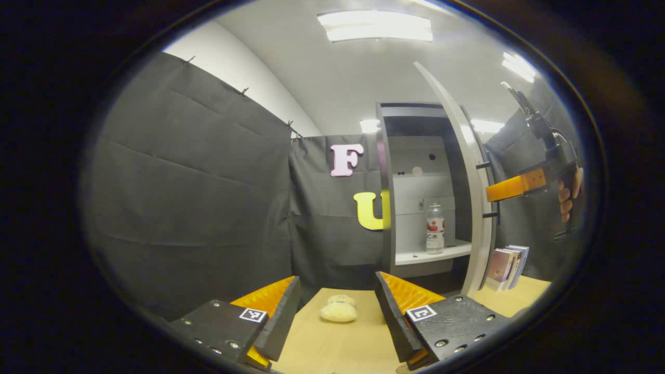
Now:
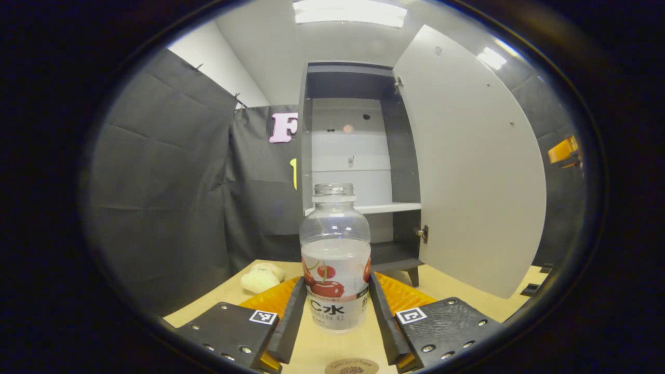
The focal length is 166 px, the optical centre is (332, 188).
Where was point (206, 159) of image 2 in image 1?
[270, 193]
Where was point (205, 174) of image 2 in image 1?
[271, 208]
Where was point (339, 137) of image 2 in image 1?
[409, 179]
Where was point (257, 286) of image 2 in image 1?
[338, 316]
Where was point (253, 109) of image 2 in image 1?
[309, 139]
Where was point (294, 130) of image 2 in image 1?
[354, 163]
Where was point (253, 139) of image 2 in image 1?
[314, 172]
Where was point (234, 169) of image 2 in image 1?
[298, 203]
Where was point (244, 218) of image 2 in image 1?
[310, 250]
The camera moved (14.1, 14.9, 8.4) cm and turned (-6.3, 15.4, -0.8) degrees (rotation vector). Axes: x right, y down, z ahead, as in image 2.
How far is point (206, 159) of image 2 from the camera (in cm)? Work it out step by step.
Same point in image 1: (270, 193)
Lens distortion: too large to triangulate
Depth ≈ 89.1 cm
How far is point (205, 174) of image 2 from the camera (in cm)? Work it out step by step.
Same point in image 1: (271, 208)
Lens distortion: too large to triangulate
Depth ≈ 87.9 cm
